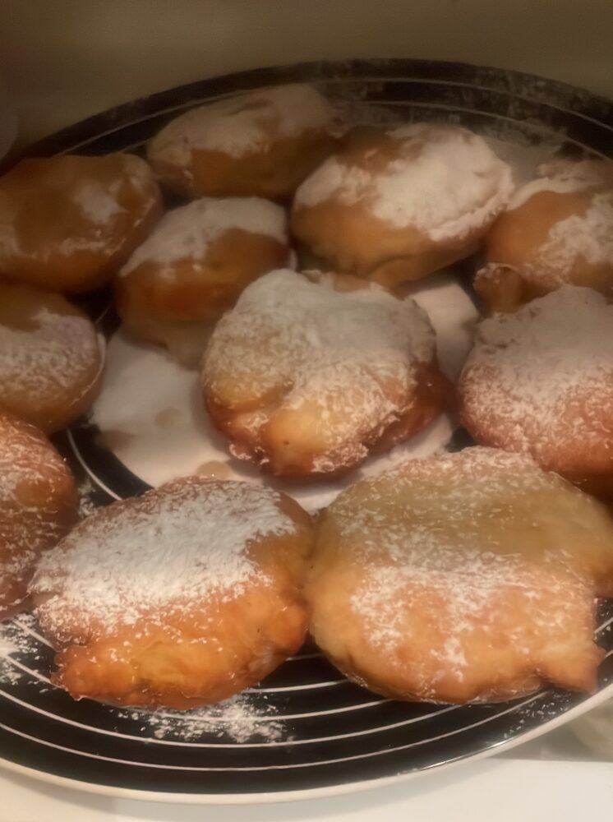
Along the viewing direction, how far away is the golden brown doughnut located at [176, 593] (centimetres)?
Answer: approximately 35 centimeters
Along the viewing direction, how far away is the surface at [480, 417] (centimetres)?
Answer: approximately 39 centimeters
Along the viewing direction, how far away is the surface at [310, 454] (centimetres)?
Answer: approximately 39 centimeters
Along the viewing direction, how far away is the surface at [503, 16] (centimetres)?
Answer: approximately 43 centimeters
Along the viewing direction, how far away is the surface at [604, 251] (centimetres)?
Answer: approximately 40 centimeters
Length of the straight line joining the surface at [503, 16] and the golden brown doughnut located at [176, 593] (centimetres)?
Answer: approximately 23 centimeters
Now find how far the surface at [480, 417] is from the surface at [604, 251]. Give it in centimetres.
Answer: approximately 7 centimeters
